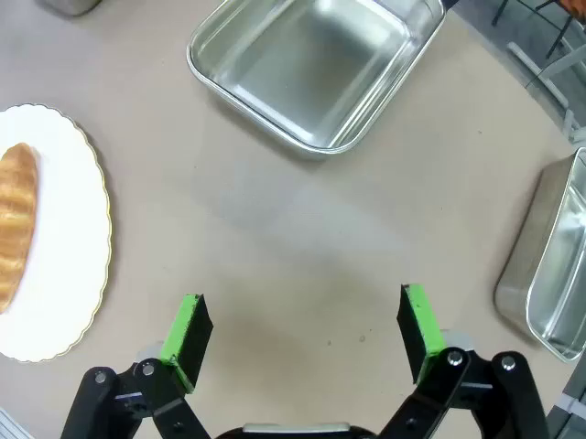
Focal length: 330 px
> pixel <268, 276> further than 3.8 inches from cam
yes
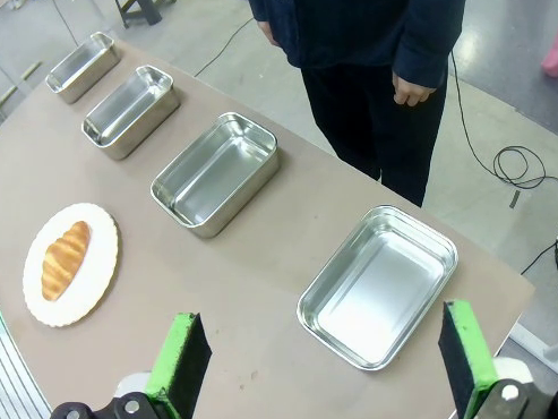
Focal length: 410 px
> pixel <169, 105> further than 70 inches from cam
no
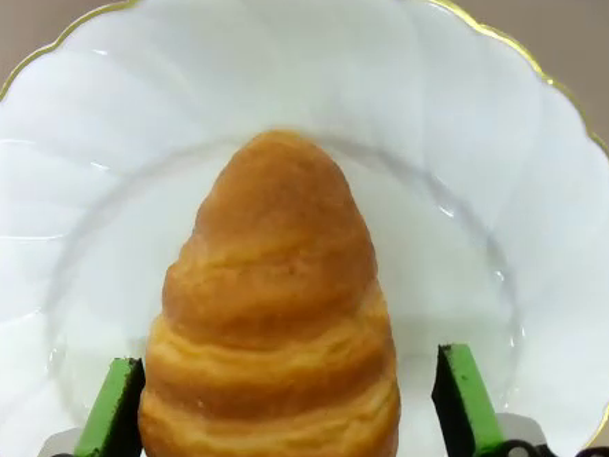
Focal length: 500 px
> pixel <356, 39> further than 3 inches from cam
yes
